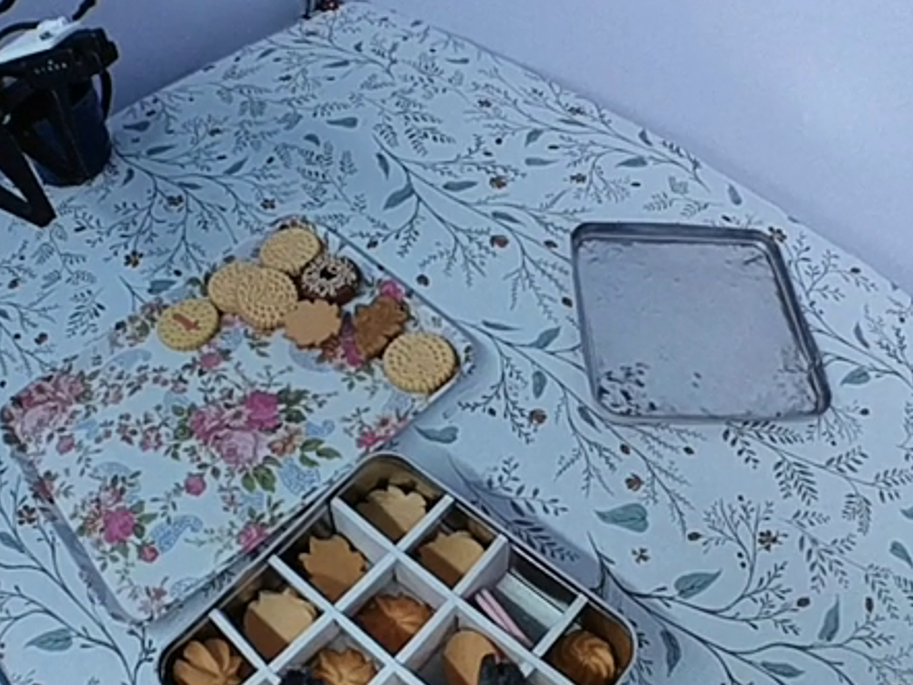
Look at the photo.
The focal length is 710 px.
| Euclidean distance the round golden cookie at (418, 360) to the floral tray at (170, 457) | 0.178 meters |
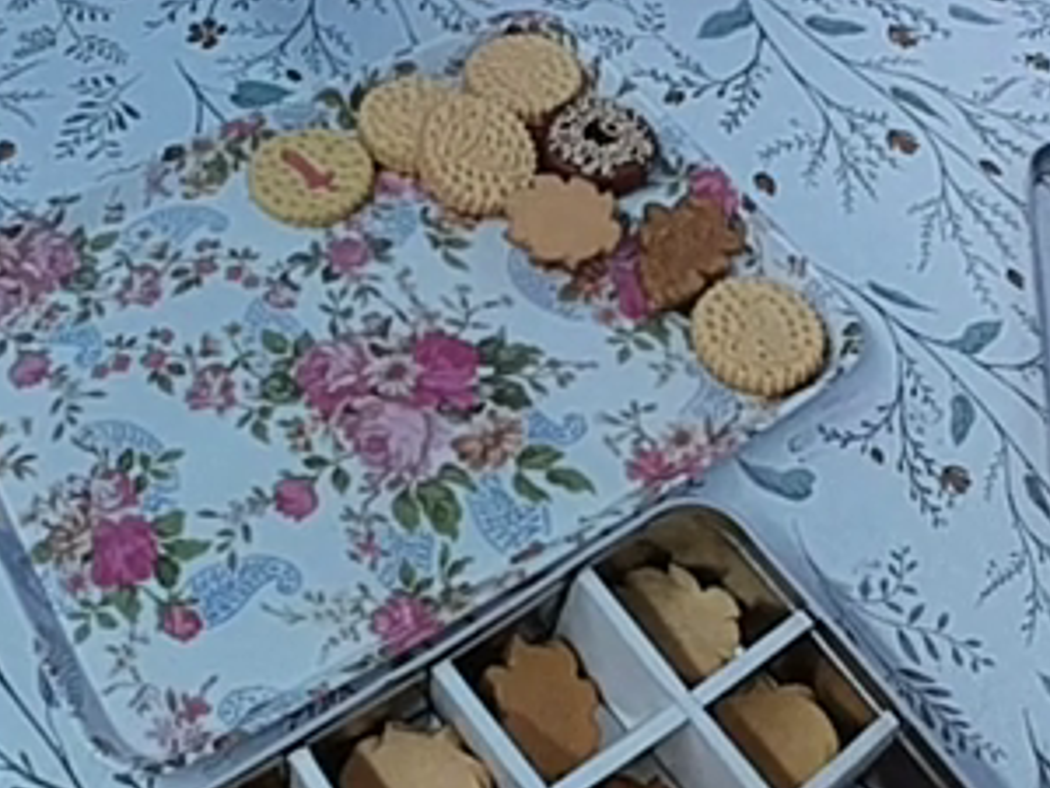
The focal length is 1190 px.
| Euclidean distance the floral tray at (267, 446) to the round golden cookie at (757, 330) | 0.172 meters |
